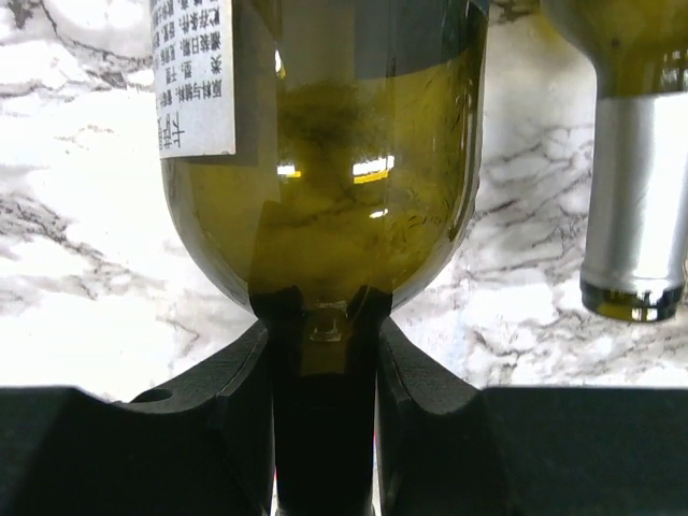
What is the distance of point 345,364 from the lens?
105mm

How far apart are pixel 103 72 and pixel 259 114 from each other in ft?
0.331

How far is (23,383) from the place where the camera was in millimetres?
167

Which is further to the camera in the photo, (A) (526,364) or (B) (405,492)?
(A) (526,364)

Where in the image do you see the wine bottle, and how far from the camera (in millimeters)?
(324, 215), 83 millimeters

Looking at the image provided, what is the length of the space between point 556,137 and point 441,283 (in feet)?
0.246

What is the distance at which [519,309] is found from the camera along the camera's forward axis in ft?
0.613

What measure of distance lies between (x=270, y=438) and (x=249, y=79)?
0.305ft

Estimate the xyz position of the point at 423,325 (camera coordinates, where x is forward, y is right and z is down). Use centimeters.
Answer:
(18.3, 3.3, 2.7)

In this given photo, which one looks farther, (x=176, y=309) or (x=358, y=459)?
(x=176, y=309)

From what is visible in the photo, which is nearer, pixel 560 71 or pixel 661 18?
pixel 661 18

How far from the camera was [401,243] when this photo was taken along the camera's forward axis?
9.0 centimetres

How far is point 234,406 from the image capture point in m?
0.080

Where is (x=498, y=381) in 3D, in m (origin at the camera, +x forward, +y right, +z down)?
(0.195, 0.070, 0.055)

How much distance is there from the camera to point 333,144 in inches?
3.12

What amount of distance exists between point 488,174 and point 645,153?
5.8 centimetres

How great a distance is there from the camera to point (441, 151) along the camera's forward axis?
90mm

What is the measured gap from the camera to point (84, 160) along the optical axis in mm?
149
